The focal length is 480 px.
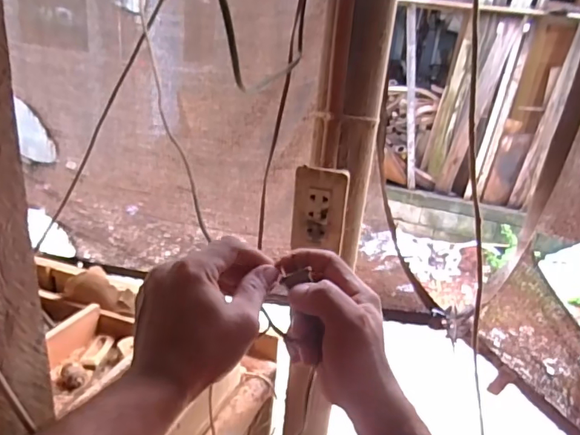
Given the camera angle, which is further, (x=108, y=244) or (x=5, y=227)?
(x=108, y=244)

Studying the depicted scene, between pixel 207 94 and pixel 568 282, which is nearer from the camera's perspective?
pixel 207 94

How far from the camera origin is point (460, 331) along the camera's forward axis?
114.2 cm

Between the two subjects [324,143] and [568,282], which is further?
[568,282]

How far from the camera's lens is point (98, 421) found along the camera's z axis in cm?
26.4

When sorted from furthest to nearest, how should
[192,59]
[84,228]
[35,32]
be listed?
[84,228], [35,32], [192,59]

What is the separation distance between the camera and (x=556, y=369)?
0.923m

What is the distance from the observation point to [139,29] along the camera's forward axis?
4.212 ft

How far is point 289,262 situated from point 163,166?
1.122 meters

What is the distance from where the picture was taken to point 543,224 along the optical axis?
2.956 ft

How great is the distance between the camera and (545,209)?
0.893 m

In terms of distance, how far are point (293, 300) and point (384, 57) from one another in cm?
37.2

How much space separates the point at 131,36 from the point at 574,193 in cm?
113.0

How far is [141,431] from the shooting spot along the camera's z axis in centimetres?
27.6

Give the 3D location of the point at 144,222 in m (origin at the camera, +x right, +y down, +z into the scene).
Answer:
(-0.454, 0.019, 1.510)

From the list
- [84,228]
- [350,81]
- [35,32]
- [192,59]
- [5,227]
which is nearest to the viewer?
[5,227]

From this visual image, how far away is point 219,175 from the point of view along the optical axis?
53.44 inches

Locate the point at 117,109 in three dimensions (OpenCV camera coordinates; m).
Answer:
(-0.495, -0.309, 1.414)

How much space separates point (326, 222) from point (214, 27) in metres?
0.810

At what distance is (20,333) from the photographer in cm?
27.9

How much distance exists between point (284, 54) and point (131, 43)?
1.433ft

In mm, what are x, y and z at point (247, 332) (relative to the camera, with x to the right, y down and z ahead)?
(-29, 81, 330)

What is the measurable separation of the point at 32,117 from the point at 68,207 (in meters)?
0.294
